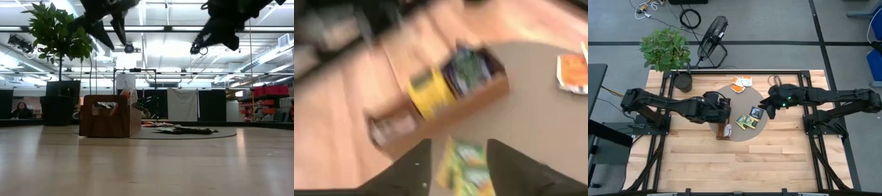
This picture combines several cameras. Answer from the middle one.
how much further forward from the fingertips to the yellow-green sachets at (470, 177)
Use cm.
15.4 cm

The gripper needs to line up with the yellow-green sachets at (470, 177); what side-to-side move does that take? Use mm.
right 30 mm

